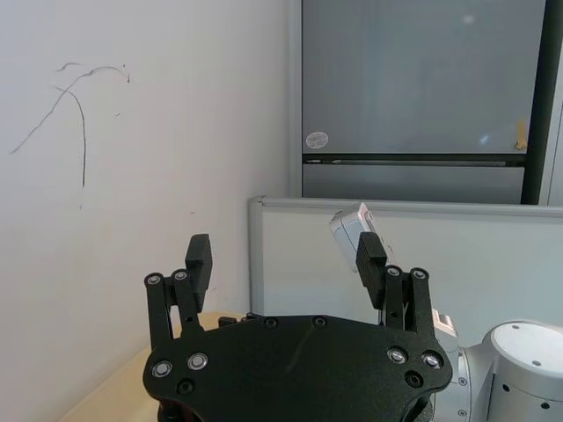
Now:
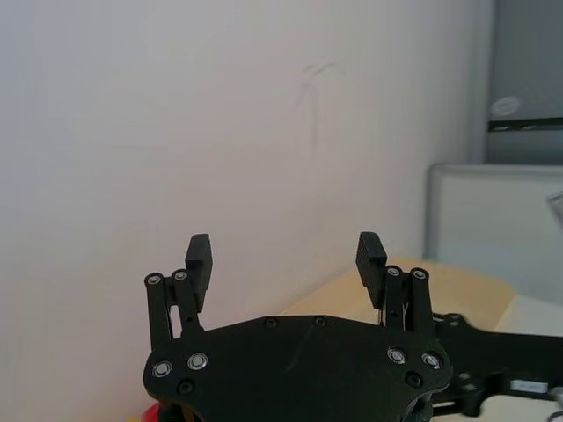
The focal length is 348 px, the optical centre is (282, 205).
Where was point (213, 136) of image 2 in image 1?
out of view
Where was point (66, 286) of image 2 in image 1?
out of view
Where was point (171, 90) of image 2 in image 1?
out of view
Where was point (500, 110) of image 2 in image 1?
[312, 143]
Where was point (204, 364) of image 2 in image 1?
on the gripper
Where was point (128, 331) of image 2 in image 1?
out of view
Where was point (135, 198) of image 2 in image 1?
out of view
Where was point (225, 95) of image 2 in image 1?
out of view
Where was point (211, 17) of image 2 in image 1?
out of view
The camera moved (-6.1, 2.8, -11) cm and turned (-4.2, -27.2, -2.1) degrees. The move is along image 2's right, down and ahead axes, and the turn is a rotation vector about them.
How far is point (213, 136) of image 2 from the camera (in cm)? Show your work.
Same point in image 1: out of view, so can't triangulate
Depth by eye: about 46.1 cm
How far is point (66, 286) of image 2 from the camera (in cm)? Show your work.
Same point in image 1: out of view, so can't triangulate
Depth by eye: about 34.7 cm
